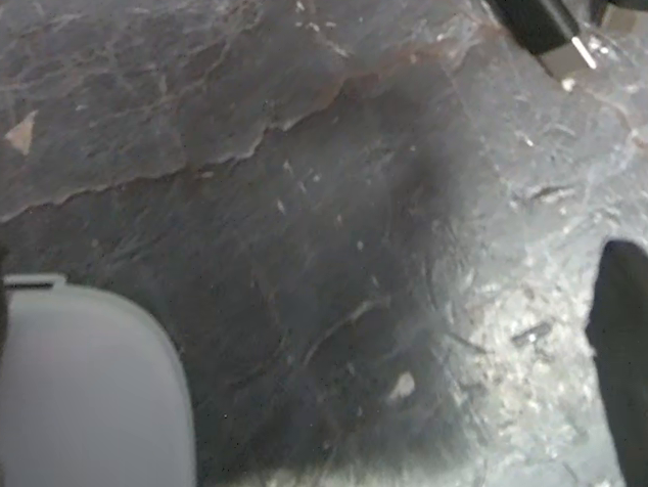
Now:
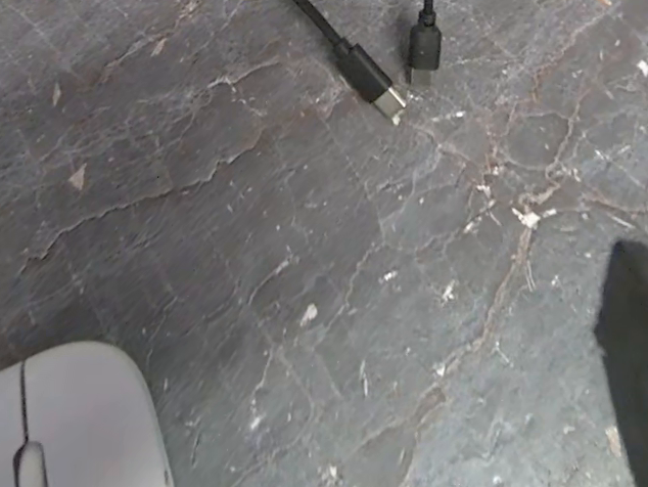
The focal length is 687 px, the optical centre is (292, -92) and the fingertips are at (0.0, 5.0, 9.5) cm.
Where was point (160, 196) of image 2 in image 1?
[165, 178]
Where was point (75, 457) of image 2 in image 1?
out of view
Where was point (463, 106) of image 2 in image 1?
out of view
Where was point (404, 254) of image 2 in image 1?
[561, 303]
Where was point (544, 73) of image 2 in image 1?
out of view
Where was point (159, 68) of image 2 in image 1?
out of view
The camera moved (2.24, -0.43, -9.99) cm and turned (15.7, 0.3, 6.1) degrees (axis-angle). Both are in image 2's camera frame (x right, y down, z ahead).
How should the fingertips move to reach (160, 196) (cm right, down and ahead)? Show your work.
In image 1: (165, 178)
Lens distortion: small
Without the rotation = (165, 178) rotated by (-15.7, -0.3, -6.1) degrees = (185, 444)
Parallax in y = 444 - 196 = 248 px
Pixels from centre = 444 - (-92) = 536 px
Depth = (focal length * move down - pixels from centre * move ahead) / parallax = (687 * (-0.43) - 536 * (-9.99)) / 248 = (-295.41 - (-5354.64)) / 248 = 5059.23 / 248 = 20.4 cm
Right of the camera ~ -3.9 cm
Down from the camera ~ 8.0 cm
From the fingertips = (right, down, depth) - fingertips = (-3.9, 8.0, 20.4) - (0.0, 5.0, 9.5) = (-3.9, 3.0, 10.9) cm
If I closed now, would that point be between the fingertips? no
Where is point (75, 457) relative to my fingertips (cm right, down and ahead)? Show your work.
In image 1: out of view, so can't triangulate
Estimated depth ~ 15.7 cm
Right of the camera ~ -5.0 cm
Down from the camera ~ 11.8 cm
From the fingertips = (right, down, depth) - fingertips = (-5.0, 11.8, 15.7) - (0.0, 5.0, 9.5) = (-5.0, 6.8, 6.2) cm
If I closed now, would that point be between the fingertips? no
